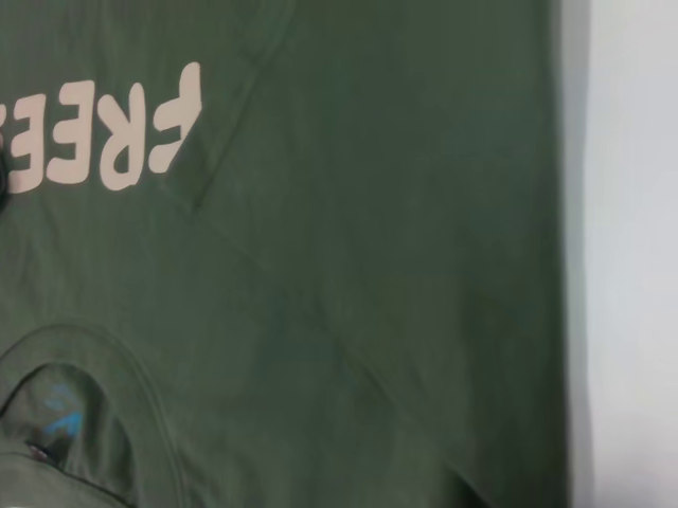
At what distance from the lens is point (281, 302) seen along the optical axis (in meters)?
0.25

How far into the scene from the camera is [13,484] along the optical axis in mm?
334

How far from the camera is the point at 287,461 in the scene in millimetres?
244

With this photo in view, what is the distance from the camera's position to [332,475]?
233 mm

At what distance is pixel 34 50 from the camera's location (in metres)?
0.36

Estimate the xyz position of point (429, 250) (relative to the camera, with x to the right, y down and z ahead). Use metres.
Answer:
(0.029, -0.002, 0.219)

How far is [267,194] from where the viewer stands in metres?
0.26

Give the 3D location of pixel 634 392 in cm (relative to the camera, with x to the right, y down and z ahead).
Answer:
(8.1, 3.8, 18.3)

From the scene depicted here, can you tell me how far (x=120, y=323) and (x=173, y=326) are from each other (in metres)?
0.04

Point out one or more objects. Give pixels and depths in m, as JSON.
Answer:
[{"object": "shirt", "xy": [370, 212], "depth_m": 0.233}]

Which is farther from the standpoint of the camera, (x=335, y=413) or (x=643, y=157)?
(x=335, y=413)

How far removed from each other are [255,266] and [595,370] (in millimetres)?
134

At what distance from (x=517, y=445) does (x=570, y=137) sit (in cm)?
9.6

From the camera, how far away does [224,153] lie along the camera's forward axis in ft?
0.90

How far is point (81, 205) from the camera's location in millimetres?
327

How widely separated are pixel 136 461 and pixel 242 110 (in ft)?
0.53

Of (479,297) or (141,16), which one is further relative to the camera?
(141,16)
